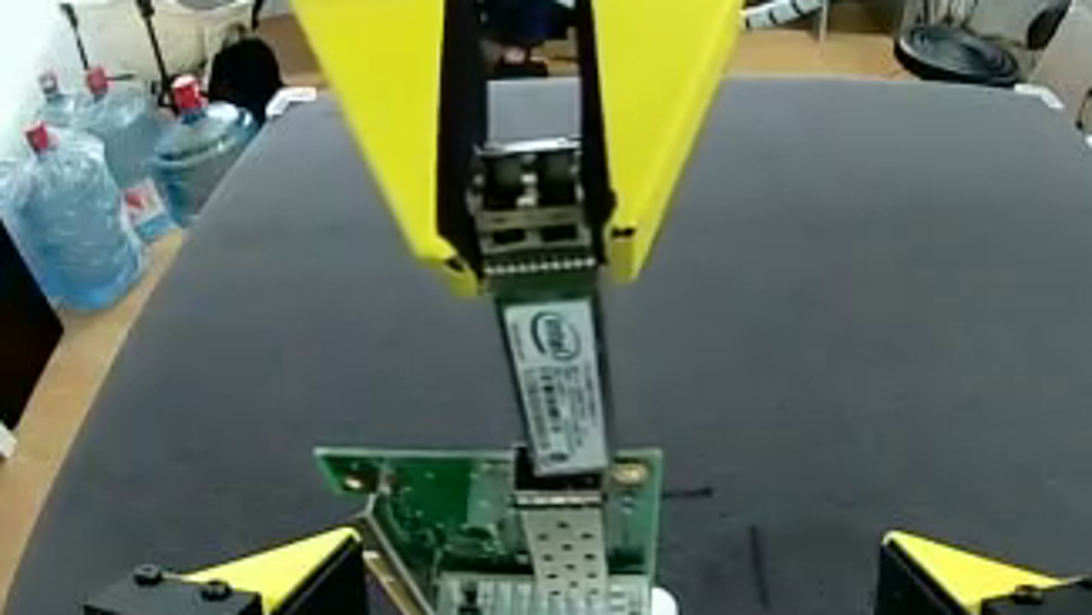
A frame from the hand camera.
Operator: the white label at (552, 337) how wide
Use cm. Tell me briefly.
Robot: 1.3cm or so.
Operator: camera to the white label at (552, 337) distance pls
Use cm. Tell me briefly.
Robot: Roughly 10.8cm.
